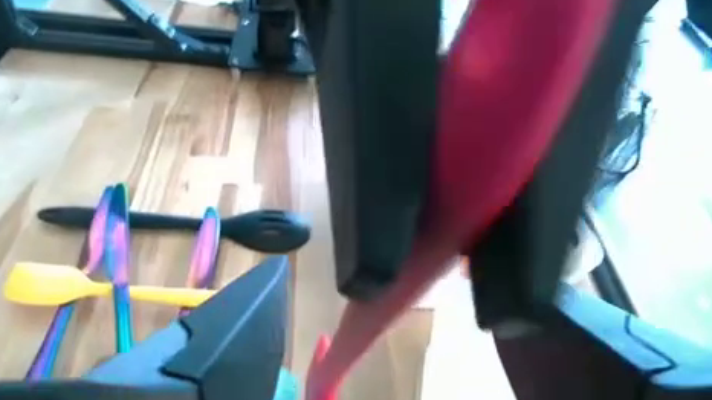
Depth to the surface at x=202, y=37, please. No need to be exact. 72 cm.
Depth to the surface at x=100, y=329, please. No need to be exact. 42 cm.
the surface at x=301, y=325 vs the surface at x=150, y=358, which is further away The surface at x=301, y=325.
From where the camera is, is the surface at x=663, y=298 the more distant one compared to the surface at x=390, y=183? Yes.
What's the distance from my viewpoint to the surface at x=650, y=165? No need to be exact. 220 cm.
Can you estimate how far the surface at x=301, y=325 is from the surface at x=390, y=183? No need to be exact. 42 cm.
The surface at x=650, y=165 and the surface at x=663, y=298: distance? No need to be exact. 76 cm.
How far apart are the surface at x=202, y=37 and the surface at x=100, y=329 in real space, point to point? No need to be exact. 46 cm.
